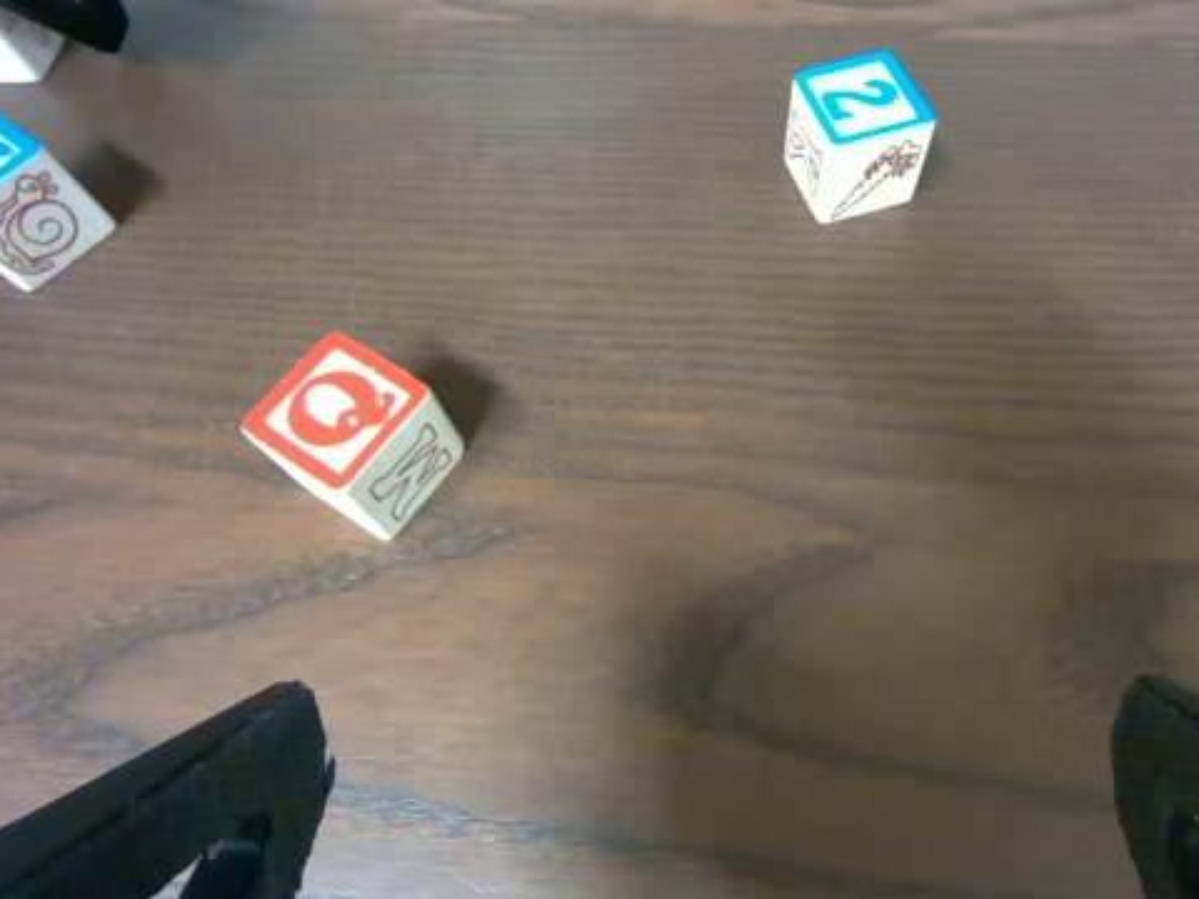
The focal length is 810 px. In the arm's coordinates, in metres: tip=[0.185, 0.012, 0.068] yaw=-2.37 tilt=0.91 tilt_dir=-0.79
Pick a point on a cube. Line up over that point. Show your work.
Cube: pixel (1, 196)
Going straight down, the gripper lands at: (709, 798)
Offset right in the picture ≈ -0.182 m
Offset up in the picture ≈ 0.136 m
Picture right, in the arm's axes = (cos(yaw), sin(yaw)) = (cos(-2.37), sin(-2.37)) = (-0.717, -0.697)
Picture up, in the arm's axes = (-sin(yaw), cos(yaw)) = (0.697, -0.717)
Move = offset right × picture right + offset up × picture up = -0.182 × (-0.717, -0.697) + 0.136 × (0.697, -0.717) = (0.225, 0.029) m
Goal = tip + move = (0.185, 0.012) + (0.225, 0.029) = (0.410, 0.041) m
Distance to move = √(0.225² + 0.029²) = 0.227 m
Lined up before moving (within 0.02 m)? 0.227 ≥ 0.02, so no
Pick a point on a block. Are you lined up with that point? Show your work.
Block: pixel (860, 121)
Going straight down, the gripper lands at: (709, 798)
Offset right in the picture ≈ 0.037 m
Offset up in the picture ≈ 0.158 m
Picture right, in the arm's axes = (cos(yaw), sin(yaw)) = (cos(-2.37), sin(-2.37)) = (-0.717, -0.697)
Picture up, in the arm's axes = (-sin(yaw), cos(yaw)) = (0.697, -0.717)
Move = offset right × picture right + offset up × picture up = 0.037 × (-0.717, -0.697) + 0.158 × (0.697, -0.717) = (0.084, -0.139) m
Goal = tip + move = (0.185, 0.012) + (0.084, -0.139) = (0.269, -0.127) m
Distance to move = √(0.084² + (-0.139)²) = 0.162 m
Lined up (within 0.02 m)? 0.162 ≥ 0.02, so no
